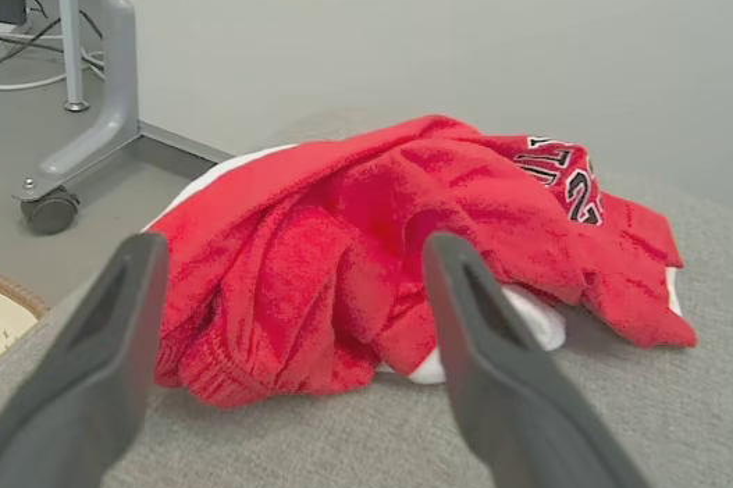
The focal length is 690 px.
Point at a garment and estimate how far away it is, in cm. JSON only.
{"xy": [323, 278], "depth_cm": 21.9}
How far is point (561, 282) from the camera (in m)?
0.250
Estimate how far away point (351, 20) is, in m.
0.756
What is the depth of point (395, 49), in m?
0.747
